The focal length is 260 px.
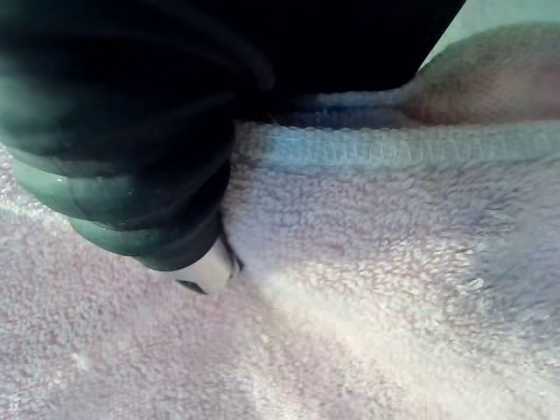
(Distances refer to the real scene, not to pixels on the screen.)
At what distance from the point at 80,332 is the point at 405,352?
10.8 cm

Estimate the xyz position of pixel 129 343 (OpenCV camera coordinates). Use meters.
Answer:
(-0.051, 0.044, 0.094)

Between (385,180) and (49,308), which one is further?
(49,308)

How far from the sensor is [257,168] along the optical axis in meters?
0.068

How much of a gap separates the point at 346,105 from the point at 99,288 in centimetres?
10.4

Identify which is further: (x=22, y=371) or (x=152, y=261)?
(x=22, y=371)

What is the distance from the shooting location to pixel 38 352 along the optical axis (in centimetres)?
9.1

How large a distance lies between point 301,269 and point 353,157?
35 millimetres

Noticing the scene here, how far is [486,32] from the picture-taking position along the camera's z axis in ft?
0.260

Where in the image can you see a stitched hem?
(385, 149)

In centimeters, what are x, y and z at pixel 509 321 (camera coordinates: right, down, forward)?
(5.9, 2.5, 6.5)

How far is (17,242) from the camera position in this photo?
9.3 centimetres

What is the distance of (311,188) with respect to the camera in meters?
0.067

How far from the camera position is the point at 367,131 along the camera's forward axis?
0.064m

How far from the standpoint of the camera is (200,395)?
92 mm

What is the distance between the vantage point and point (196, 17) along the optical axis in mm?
36

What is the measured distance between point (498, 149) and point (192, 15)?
73mm
